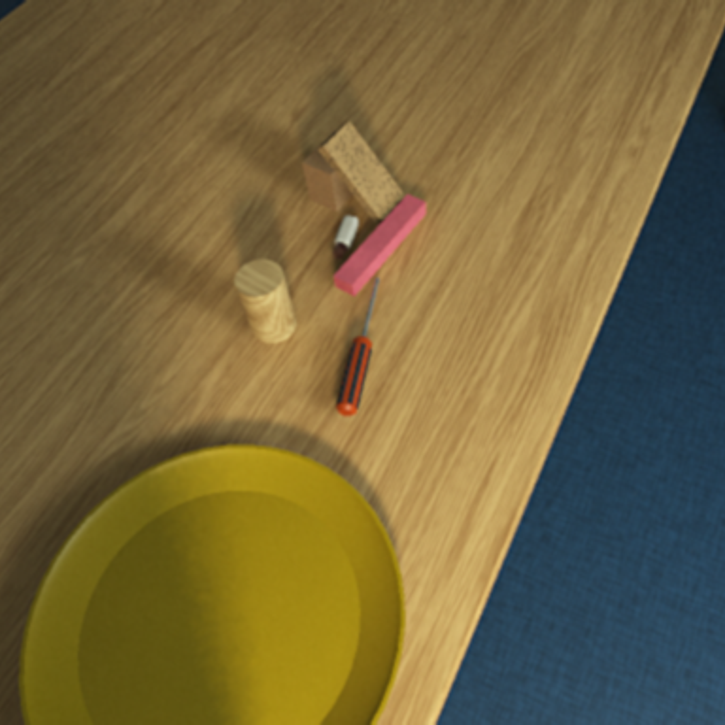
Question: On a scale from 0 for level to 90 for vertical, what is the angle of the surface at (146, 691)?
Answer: 0 deg

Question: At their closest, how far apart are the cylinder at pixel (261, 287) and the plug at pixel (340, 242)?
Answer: 7.3 centimeters

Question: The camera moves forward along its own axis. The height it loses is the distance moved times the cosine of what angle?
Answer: 34 deg

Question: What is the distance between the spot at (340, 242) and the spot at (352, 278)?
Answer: 5.3 centimeters

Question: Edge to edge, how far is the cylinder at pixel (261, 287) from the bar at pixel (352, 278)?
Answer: 4.9 centimeters

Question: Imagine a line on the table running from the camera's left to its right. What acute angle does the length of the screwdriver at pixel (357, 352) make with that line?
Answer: 79 deg

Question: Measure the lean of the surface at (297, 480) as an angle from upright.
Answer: 65 deg

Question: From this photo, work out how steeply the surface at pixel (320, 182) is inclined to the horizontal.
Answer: 89 deg

